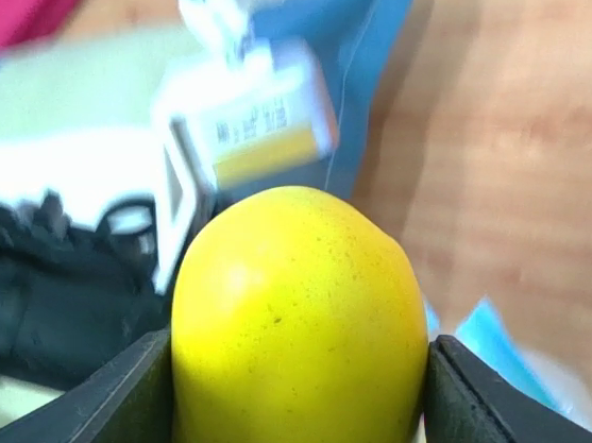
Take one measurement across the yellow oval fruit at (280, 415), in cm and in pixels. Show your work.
Real size: about 4.6 cm
Opposite edges: (176, 413), (418, 418)
Size in pixels = sqrt((418 - 176)^2 + (418 - 413)^2) = 242 px
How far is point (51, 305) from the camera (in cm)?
20.7
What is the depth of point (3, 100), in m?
0.481
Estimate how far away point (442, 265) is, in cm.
47.2
